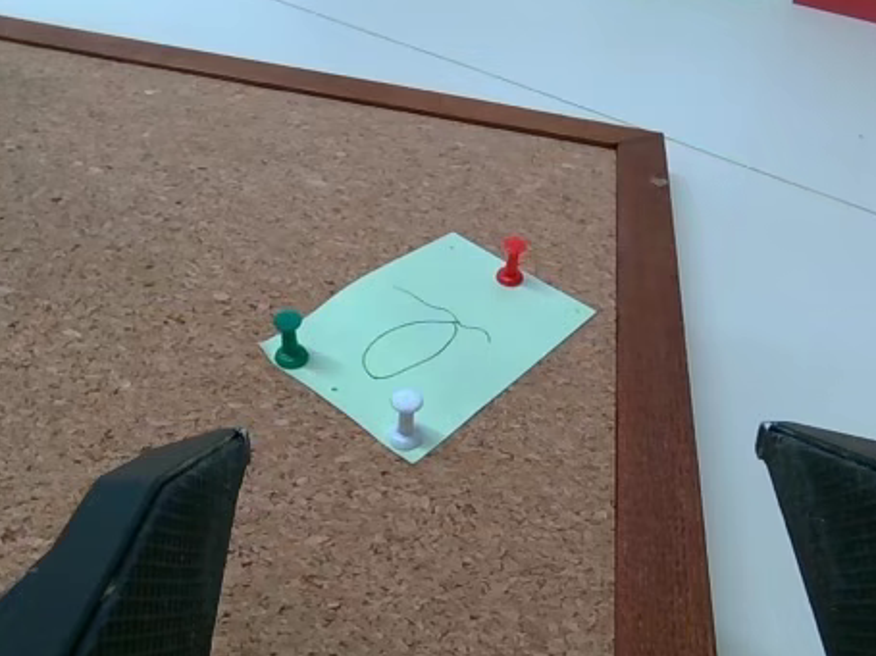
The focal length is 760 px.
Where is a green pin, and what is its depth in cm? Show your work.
Location: (289, 337)
Edges: (291, 310), (291, 368)
Apparent size = 368 - 310 = 58 px
True size ≈ 1.4 cm
Depth = focal length · true size / apparent size = 760 · 1.4 / 58 = 18.3 cm
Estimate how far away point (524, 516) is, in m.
0.154
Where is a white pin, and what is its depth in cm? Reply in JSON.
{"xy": [405, 418], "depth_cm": 16.0}
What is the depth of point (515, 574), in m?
0.144
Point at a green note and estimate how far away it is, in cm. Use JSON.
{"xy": [436, 343], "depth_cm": 18.9}
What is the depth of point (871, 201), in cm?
29.8
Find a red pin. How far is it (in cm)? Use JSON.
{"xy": [515, 262], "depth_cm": 20.9}
